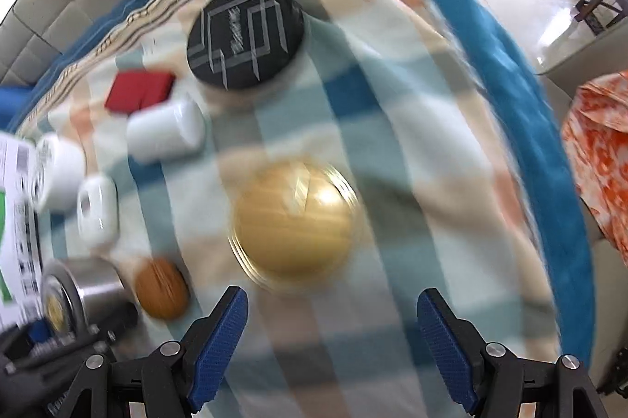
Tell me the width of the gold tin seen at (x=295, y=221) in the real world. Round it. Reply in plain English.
For the gold tin seen at (x=295, y=221), the width is 6 cm.
